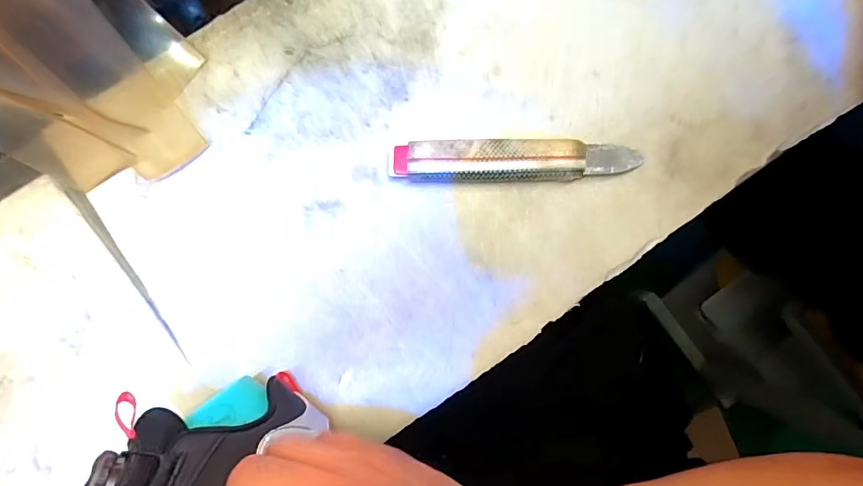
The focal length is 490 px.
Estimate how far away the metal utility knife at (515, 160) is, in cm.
32.1
